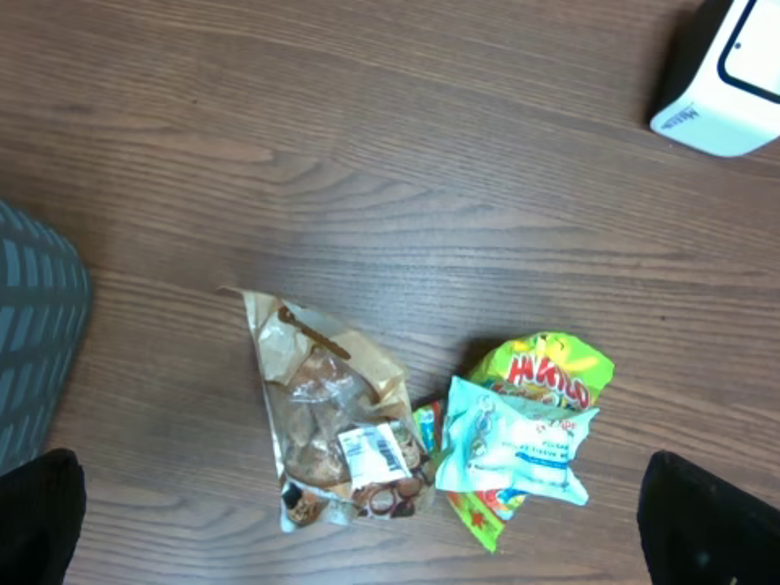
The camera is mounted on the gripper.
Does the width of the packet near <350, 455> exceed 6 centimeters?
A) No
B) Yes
B
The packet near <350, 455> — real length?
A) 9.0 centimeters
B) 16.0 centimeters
B
